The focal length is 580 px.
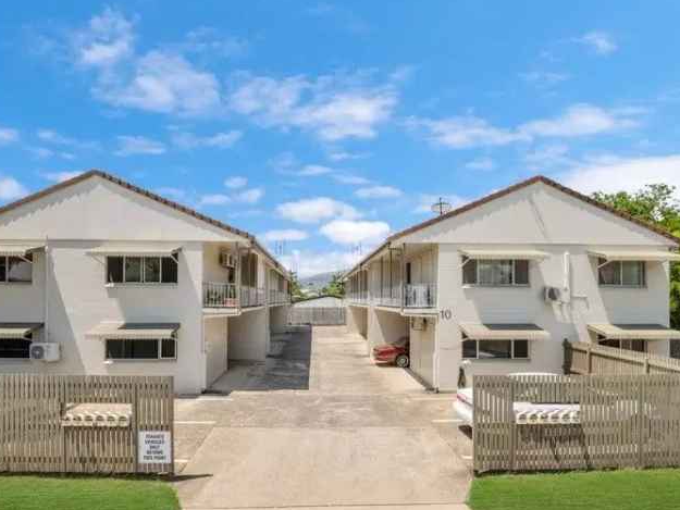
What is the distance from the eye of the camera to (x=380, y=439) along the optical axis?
543 inches

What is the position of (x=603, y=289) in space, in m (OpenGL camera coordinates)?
(9.76, -1.29, -21.74)

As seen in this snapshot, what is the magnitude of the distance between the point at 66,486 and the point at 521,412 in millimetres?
8421

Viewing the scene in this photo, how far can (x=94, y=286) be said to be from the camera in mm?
20296

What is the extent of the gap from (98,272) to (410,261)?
1395cm

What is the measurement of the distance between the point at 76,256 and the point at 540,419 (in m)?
16.3

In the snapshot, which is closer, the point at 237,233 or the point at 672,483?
the point at 672,483

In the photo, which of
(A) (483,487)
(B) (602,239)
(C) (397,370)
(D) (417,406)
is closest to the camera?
(A) (483,487)

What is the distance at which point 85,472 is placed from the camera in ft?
34.9

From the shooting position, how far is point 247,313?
2894 cm

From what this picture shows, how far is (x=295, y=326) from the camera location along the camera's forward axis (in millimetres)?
57356

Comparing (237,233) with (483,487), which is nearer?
(483,487)

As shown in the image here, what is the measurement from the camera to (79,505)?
892 cm

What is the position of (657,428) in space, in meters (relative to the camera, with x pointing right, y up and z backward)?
(6.16, -3.38, -11.43)

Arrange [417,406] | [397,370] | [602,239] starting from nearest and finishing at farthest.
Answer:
[417,406] < [602,239] < [397,370]

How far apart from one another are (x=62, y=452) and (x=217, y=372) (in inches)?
513

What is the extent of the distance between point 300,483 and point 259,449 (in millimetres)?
2534

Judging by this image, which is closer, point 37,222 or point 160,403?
point 160,403

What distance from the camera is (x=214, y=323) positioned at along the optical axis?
24014 mm

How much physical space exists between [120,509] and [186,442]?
15.4 feet

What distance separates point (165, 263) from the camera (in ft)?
67.2

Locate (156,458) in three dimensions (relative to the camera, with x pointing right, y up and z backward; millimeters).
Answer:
(-3397, -3757, -10635)

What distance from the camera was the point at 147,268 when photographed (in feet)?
67.1
